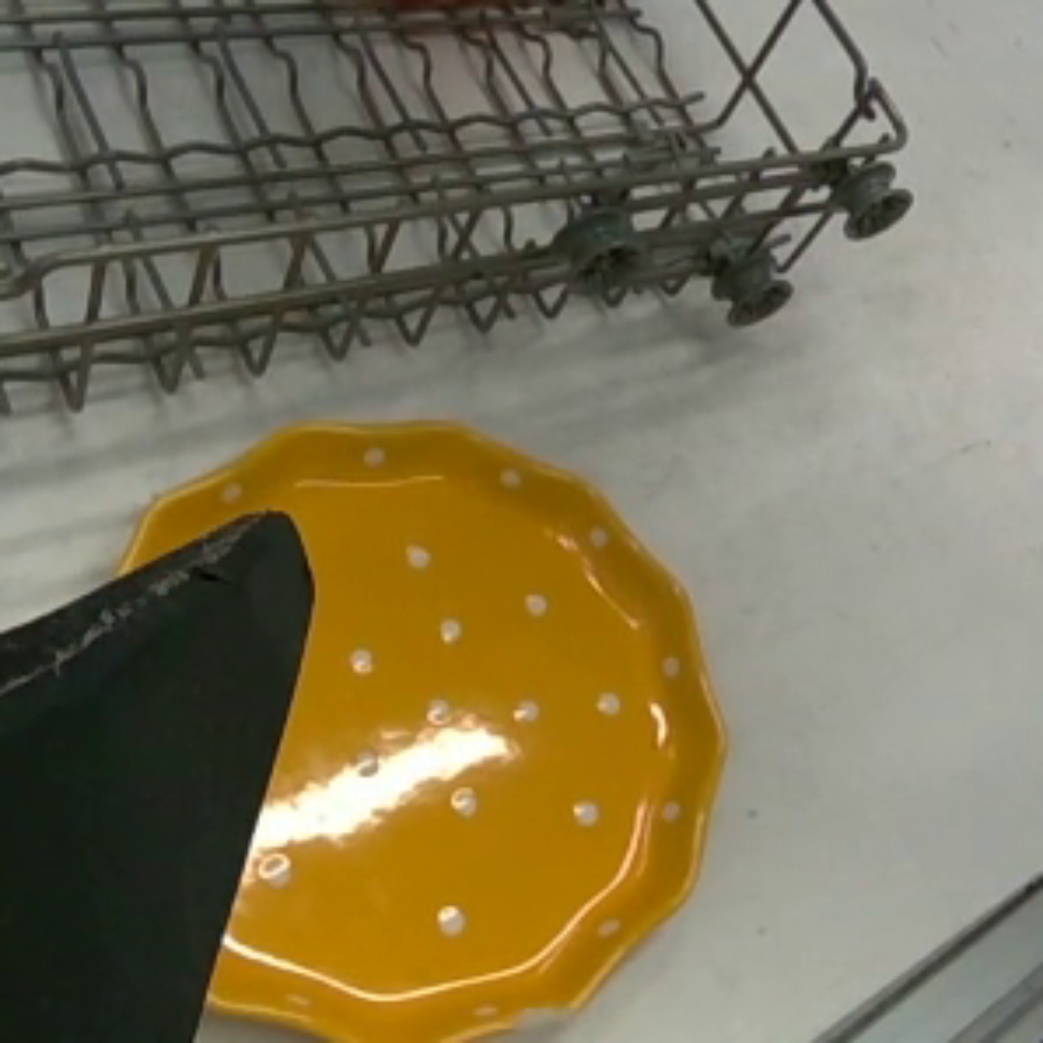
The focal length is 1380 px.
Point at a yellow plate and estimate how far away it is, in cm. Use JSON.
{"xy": [505, 743], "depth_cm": 42.8}
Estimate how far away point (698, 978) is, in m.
0.42
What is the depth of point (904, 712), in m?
0.51
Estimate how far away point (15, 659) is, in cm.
10.0
